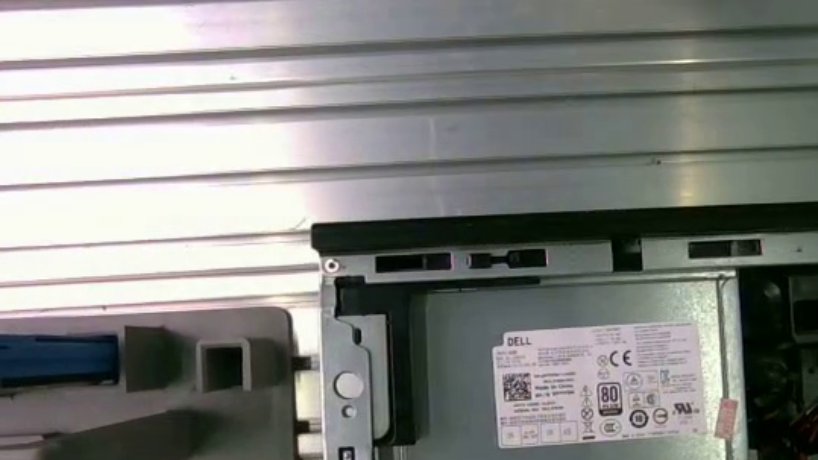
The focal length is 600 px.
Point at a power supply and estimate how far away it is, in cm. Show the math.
Position in the image: (578, 390)
Endpoints: (413, 391), (740, 373)
Apparent span = √((740 - 413)² + (391 - 373)²) = 327 px
Real span ≈ 12.1 cm
Depth = focal length · real span / apparent span = 600 · 12.1 / 327 = 22.2 cm
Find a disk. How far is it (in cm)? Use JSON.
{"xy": [56, 359], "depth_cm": 28.6}
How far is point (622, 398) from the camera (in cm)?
22.1
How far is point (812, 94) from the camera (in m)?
0.39
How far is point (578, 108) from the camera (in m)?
0.39
